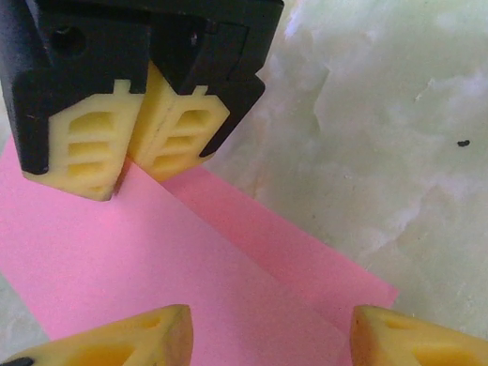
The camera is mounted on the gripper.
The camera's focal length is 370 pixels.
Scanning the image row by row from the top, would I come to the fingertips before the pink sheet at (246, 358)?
yes
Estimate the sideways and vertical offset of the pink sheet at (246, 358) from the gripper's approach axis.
0.8 cm to the left / 3.9 cm down
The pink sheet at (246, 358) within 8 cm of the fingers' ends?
yes
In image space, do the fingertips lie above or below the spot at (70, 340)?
above
